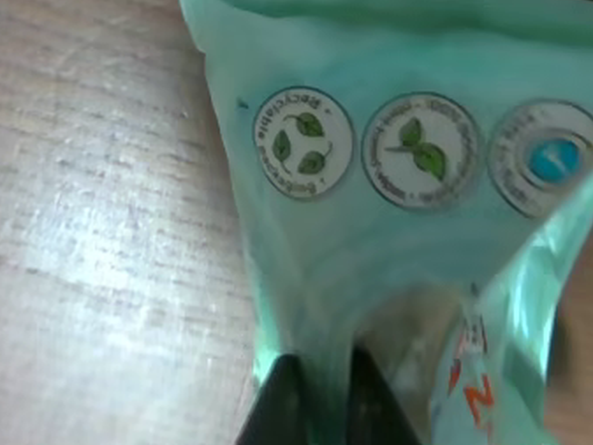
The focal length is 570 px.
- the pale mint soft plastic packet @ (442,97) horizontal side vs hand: right
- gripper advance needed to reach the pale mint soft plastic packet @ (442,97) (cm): 1.5
